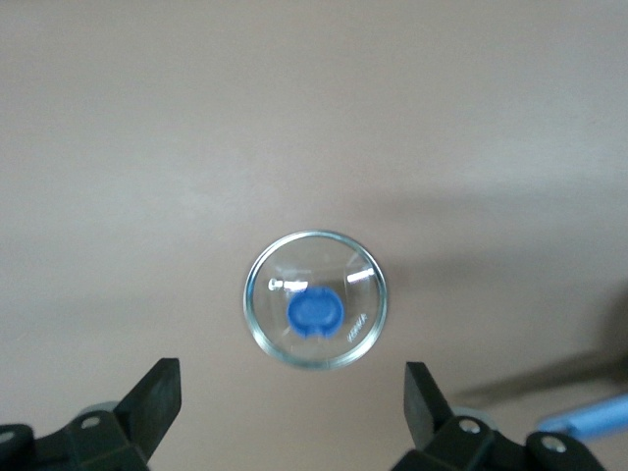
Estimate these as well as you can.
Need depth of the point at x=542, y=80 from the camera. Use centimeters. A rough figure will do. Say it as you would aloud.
Forty-three centimetres

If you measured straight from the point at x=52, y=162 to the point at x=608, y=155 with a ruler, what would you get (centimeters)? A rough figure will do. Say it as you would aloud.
Sixty-six centimetres

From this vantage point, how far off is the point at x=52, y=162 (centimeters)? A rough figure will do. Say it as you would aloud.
Forty-five centimetres

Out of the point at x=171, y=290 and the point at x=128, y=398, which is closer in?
The point at x=128, y=398

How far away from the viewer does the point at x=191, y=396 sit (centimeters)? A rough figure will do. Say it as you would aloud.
Forty-seven centimetres

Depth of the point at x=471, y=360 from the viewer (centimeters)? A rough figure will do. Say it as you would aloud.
Forty-six centimetres

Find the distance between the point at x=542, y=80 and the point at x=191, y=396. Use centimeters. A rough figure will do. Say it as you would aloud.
Fifty-six centimetres

